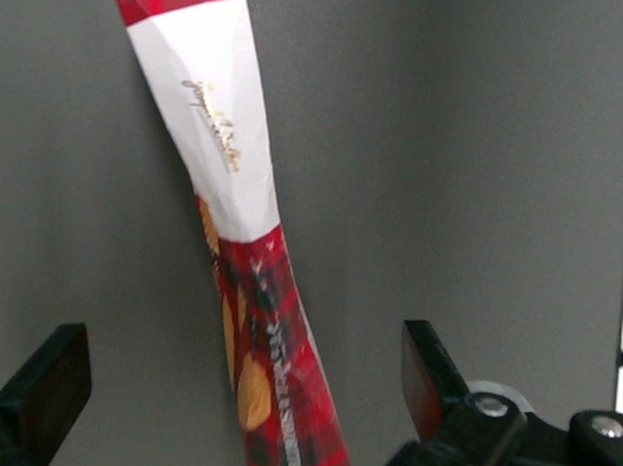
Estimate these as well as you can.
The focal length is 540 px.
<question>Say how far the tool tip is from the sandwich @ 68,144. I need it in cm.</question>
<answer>no sandwich in this image</answer>
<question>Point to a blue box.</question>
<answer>not visible</answer>
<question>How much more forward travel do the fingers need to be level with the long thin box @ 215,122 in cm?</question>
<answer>0.7</answer>
